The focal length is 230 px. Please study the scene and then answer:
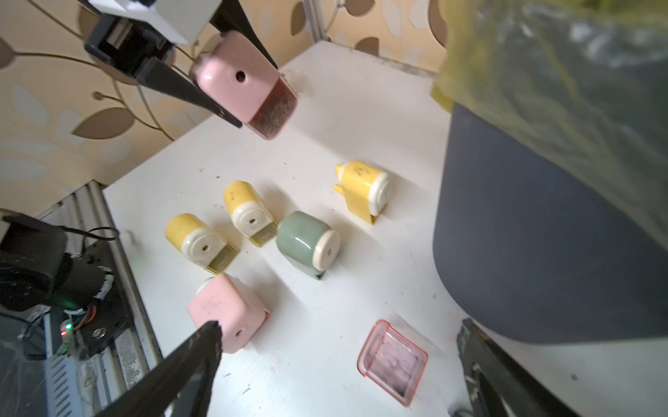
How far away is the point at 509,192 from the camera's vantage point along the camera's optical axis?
12.1cm

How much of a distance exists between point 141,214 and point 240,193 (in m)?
0.303

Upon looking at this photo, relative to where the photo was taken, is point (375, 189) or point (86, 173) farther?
point (86, 173)

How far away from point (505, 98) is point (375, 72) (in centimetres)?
58.0

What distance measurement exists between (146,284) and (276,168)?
0.941 feet

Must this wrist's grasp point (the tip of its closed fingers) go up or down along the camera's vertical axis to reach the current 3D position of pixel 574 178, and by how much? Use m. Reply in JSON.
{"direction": "up", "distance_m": 0.060}

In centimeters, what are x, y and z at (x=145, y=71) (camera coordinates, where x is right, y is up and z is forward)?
(-14.2, 9.0, 16.9)

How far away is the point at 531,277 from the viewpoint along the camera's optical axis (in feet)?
0.481

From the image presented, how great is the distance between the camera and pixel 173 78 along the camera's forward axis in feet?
0.595

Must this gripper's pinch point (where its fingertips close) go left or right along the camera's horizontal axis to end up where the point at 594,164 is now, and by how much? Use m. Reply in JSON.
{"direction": "right", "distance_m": 0.084}

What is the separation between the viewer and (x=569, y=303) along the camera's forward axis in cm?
14.0

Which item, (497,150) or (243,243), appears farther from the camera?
(243,243)

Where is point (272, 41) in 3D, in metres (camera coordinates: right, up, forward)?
(-0.202, 0.459, 0.704)

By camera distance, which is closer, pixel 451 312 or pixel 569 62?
pixel 569 62

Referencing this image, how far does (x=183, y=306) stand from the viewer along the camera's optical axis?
0.355m

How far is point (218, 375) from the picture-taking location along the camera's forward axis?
0.973 feet

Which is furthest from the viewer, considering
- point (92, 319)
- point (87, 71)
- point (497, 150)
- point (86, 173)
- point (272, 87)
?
point (86, 173)

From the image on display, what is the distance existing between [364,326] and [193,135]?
59.4 centimetres

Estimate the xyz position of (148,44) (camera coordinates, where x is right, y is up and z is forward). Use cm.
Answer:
(-14.0, 10.9, 17.0)

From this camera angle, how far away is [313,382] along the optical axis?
0.898 ft

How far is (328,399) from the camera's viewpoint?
0.863 ft

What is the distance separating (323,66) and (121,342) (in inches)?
27.68

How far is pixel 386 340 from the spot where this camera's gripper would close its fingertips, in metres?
0.220

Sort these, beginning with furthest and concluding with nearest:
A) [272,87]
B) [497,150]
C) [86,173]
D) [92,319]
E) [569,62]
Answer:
[86,173]
[92,319]
[272,87]
[497,150]
[569,62]

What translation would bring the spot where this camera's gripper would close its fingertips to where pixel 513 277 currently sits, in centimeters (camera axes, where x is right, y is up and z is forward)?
(11.9, 0.4, 6.6)

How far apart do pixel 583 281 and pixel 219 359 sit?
17.8 cm

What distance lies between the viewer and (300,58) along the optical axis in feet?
2.362
